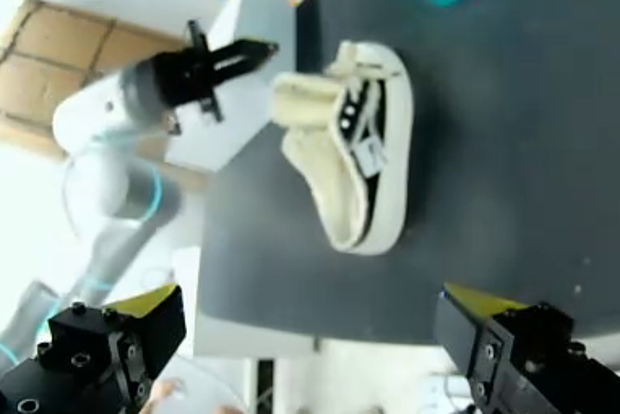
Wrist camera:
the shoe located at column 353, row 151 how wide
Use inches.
5.5 in

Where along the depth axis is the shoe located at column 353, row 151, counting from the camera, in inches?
13.2 in

